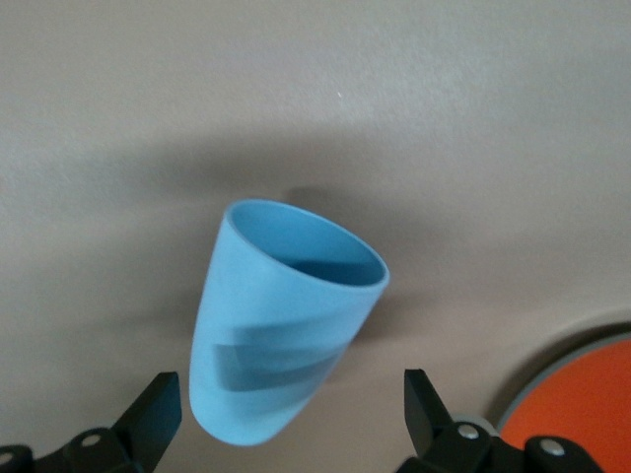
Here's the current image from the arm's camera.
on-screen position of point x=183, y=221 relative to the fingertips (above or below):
above
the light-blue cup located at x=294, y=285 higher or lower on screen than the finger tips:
higher
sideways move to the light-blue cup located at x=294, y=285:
right 2 mm
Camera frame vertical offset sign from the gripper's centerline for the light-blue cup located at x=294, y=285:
up
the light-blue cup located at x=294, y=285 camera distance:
141 mm
